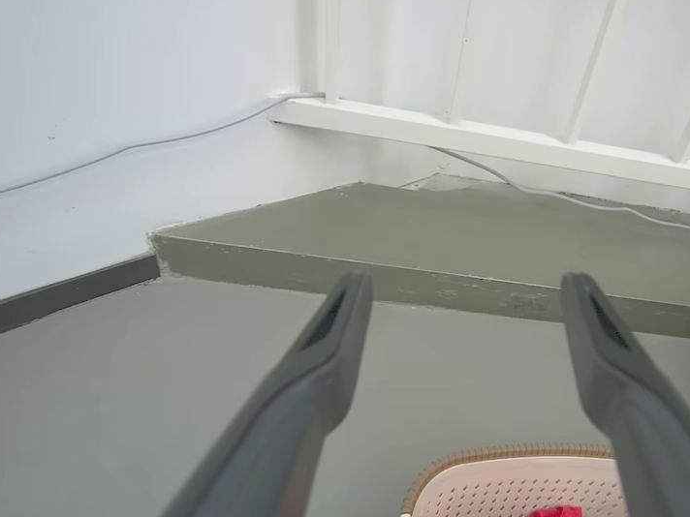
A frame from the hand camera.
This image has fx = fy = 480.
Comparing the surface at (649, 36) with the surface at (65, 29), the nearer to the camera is the surface at (65, 29).
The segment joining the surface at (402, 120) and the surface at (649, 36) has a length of 0.514 m.
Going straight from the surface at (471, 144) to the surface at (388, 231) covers 0.198 m.
